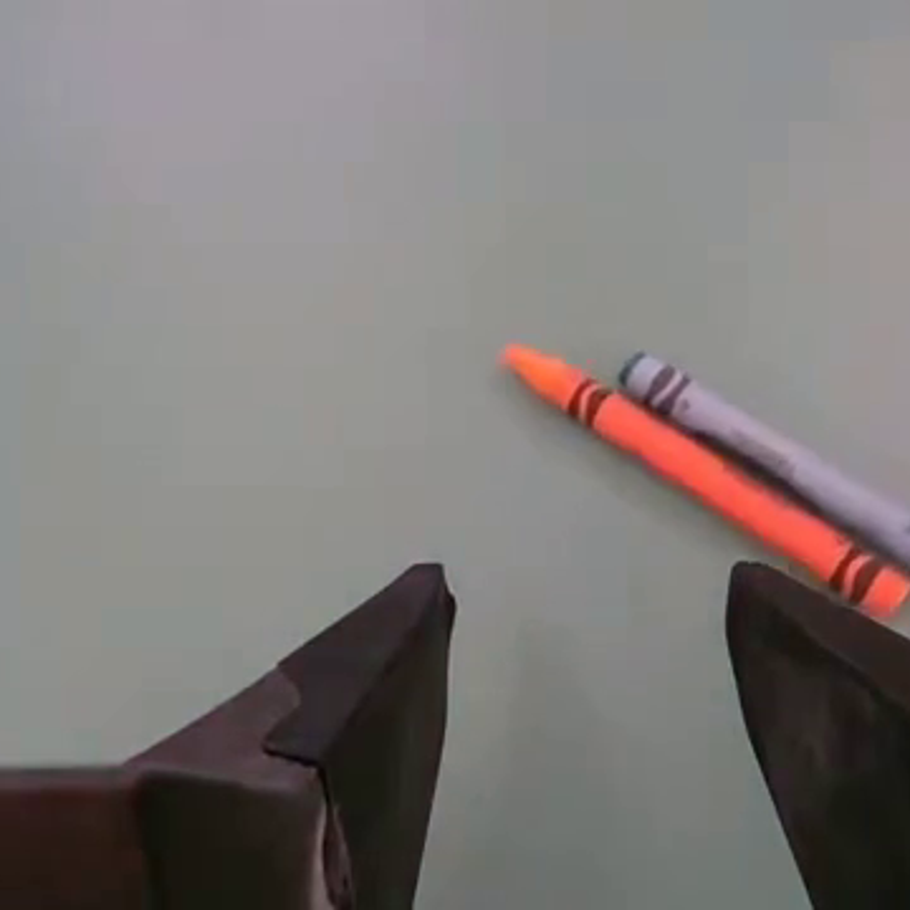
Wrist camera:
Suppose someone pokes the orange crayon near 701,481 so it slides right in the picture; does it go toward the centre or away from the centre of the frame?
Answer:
away from the centre
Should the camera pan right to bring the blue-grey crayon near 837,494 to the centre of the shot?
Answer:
yes
